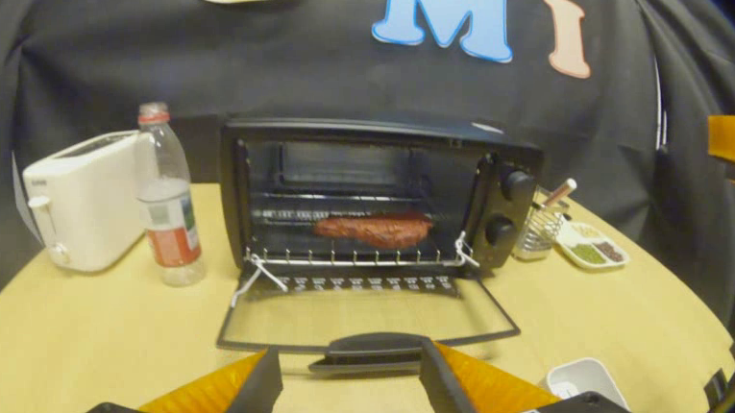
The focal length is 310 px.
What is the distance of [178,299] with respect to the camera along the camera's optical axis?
0.302 meters

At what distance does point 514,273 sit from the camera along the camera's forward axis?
411mm

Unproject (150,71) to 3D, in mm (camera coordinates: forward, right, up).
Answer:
(475, -454, 339)

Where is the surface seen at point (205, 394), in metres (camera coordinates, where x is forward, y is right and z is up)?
(0.084, -0.061, -0.082)

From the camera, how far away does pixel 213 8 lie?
447 millimetres

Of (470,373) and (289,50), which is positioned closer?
(470,373)

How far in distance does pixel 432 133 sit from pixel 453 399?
0.865 ft

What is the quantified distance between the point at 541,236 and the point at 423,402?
363 mm

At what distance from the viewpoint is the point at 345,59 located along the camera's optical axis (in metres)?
0.574

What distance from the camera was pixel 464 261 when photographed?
376 millimetres

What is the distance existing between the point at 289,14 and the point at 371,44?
0.612 feet

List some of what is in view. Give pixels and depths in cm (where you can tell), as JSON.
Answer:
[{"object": "white toaster", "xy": [82, 202], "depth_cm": 25.8}, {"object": "pale wooden worktop", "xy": [89, 336]}, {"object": "upright clear water bottle", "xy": [168, 197]}, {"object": "wire rack", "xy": [349, 255]}, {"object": "black electric oven", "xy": [378, 192]}, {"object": "small wire holder", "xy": [539, 229]}]

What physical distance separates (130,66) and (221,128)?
48.7cm

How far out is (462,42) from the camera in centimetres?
59.2

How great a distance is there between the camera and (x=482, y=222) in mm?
351

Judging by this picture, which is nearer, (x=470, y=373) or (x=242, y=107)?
(x=470, y=373)

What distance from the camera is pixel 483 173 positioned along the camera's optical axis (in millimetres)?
324

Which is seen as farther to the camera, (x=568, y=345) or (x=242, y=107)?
(x=242, y=107)
